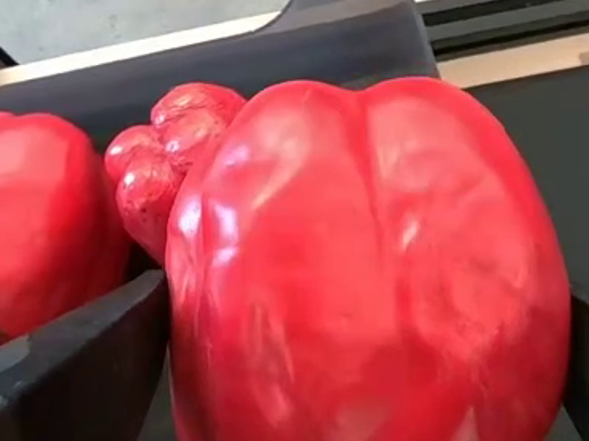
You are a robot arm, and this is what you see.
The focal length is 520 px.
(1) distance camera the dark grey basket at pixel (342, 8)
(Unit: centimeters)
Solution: Its depth is about 15.4 cm.
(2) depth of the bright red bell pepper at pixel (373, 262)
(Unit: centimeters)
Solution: Maybe 8.2 cm.
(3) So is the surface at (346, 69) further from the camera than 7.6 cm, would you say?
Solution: Yep.
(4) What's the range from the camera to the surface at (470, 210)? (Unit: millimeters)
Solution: Roughly 85 mm from the viewpoint.
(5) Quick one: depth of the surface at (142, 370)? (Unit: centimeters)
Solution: Depth: 9.1 cm.
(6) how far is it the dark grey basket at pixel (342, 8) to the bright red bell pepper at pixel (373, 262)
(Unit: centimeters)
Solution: They're about 10.2 cm apart.
